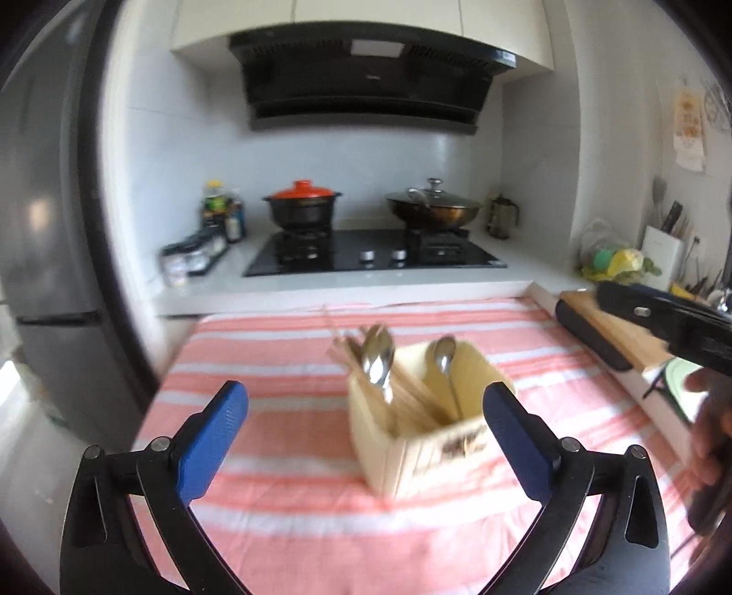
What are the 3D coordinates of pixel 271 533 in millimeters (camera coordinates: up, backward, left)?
(-251, -219, 101)

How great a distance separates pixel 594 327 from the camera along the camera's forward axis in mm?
464

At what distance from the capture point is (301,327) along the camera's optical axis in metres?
0.579

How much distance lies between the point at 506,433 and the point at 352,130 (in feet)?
3.751

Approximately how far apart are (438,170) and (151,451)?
123.7cm

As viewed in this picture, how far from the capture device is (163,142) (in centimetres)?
55.8

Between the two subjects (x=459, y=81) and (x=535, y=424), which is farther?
(x=459, y=81)

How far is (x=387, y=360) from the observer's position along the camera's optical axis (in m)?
0.297

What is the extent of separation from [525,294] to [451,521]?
65.1 centimetres

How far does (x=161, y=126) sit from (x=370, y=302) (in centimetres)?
78.1

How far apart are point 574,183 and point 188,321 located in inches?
48.23

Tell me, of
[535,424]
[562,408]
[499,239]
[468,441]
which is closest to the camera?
[535,424]

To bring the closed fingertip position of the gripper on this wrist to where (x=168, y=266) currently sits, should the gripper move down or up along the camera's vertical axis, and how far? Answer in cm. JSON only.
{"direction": "up", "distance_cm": 13.0}

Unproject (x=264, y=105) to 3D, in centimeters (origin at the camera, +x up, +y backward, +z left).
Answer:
(69.4, -77.2, 34.9)

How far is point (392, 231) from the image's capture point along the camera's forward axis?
3.513 feet

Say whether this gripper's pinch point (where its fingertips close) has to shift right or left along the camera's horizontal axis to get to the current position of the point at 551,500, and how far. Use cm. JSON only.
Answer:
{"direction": "right", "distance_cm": 4.9}

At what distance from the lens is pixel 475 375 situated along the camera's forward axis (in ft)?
1.039

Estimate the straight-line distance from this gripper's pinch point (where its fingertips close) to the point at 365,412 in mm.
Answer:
139

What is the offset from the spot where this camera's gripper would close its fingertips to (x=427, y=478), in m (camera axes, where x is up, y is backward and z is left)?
(-0.156, -0.130, -0.069)

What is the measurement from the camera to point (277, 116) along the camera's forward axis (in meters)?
0.825

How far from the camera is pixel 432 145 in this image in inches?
40.17

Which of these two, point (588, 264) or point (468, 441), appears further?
point (588, 264)

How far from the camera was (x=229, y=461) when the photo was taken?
0.972 feet

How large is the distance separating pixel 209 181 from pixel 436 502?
1158mm

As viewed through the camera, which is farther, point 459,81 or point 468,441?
point 459,81

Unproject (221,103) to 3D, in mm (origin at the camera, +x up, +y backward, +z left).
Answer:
(807, -822, 577)

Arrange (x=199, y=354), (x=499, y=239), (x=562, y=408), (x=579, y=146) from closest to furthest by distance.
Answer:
(x=562, y=408)
(x=199, y=354)
(x=579, y=146)
(x=499, y=239)
